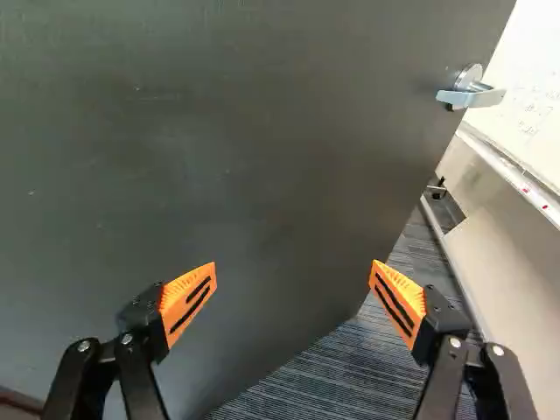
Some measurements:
The point at (397, 84) is less than 61 cm from camera, true? (Y/N) Y.
What depth would a depth sensor at the camera report for the point at (199, 117), in centimetres? Leave out the unit. 21
Please tell me the depth of the point at (174, 328) as seen from the camera. In centimetres, please. Leave out the unit. 13
What's the depth to the point at (258, 221), in centimetres? Leave out the unit. 33
More than 21 cm between the camera and the point at (290, 198)? (Y/N) Y.
Is it the point at (254, 238) or the point at (436, 333) that's farther from the camera? point at (254, 238)
